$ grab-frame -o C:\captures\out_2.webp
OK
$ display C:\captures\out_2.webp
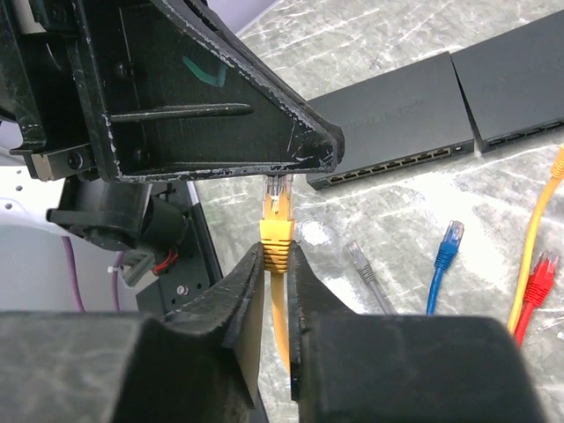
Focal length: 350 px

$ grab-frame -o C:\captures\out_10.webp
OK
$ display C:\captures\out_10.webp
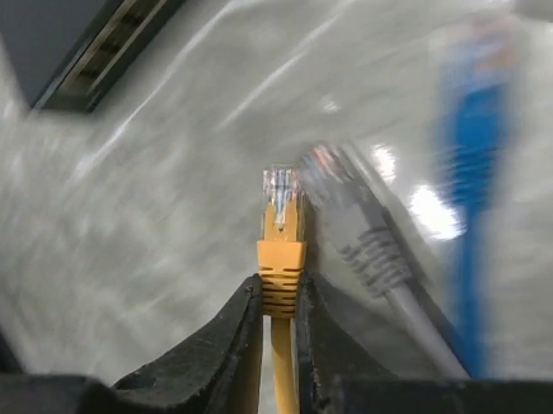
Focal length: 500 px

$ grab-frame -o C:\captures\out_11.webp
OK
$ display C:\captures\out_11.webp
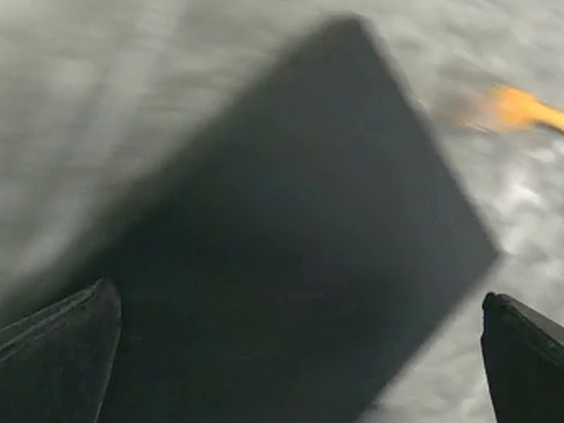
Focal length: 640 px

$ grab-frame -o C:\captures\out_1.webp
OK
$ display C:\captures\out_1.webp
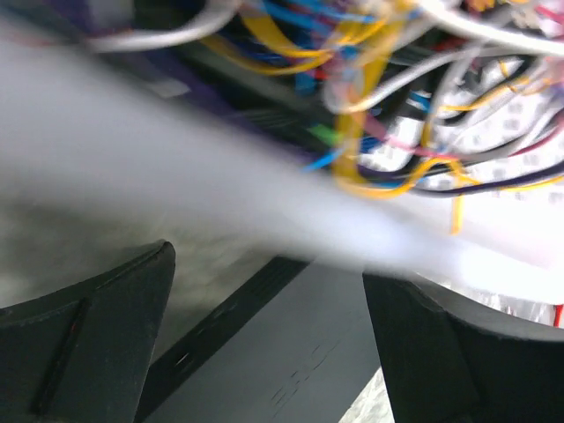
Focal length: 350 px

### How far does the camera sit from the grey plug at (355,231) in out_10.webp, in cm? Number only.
13.2

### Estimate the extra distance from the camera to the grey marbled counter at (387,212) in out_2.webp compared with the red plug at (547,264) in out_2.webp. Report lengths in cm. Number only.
7.4

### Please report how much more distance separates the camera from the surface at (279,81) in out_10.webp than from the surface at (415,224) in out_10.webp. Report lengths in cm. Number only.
2.2

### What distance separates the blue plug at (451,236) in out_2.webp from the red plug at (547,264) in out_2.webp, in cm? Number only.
7.0

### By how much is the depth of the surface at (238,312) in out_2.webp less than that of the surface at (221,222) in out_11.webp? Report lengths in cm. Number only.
9.0

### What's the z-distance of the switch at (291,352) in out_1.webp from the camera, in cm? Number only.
18.1

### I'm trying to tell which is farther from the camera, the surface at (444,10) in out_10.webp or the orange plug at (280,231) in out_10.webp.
orange plug at (280,231) in out_10.webp

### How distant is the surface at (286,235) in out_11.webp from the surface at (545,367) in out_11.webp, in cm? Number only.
8.7

